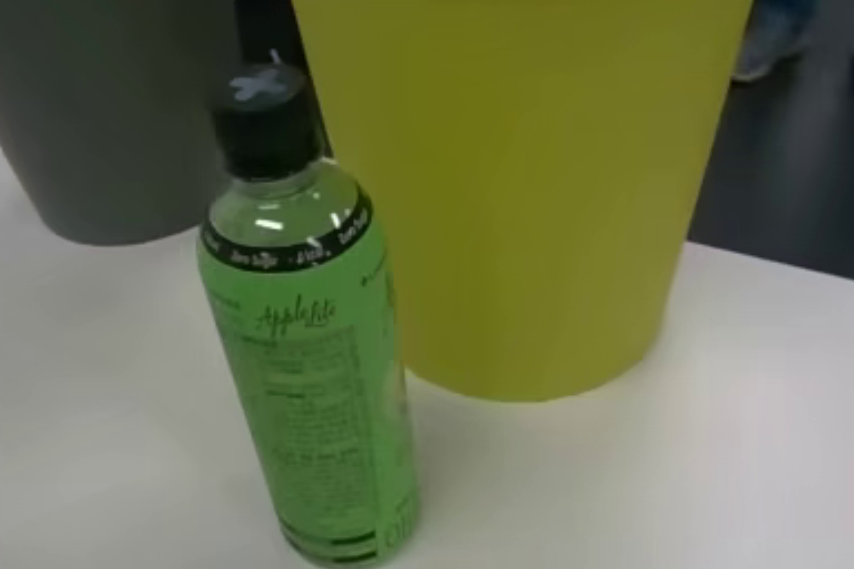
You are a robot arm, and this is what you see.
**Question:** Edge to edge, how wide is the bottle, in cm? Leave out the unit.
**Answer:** 5.8

